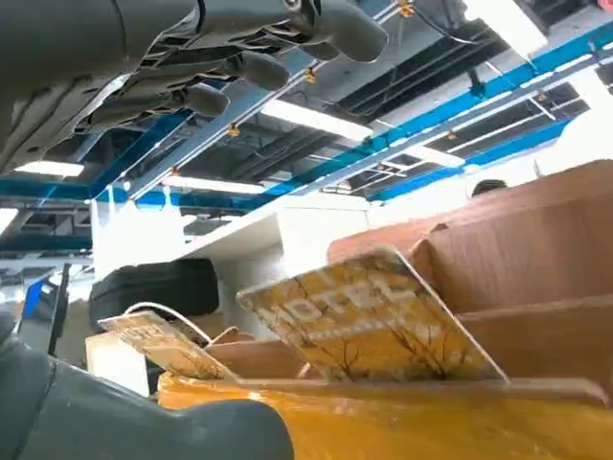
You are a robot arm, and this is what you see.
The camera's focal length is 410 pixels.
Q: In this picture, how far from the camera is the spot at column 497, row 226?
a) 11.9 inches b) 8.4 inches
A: b) 8.4 inches
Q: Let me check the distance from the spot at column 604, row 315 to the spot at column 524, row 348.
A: 0.9 inches
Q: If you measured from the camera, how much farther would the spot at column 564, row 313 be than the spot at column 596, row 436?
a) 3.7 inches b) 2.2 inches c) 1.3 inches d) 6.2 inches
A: c) 1.3 inches
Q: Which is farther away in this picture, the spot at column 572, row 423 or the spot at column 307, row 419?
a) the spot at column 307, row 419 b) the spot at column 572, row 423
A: a) the spot at column 307, row 419
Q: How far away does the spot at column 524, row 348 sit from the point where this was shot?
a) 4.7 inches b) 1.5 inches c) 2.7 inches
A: a) 4.7 inches
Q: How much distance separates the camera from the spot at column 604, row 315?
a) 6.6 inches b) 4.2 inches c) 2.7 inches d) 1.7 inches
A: b) 4.2 inches
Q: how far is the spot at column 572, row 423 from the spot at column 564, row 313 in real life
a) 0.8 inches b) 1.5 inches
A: b) 1.5 inches
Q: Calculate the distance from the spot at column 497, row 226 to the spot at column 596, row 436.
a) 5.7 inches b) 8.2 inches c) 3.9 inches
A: a) 5.7 inches
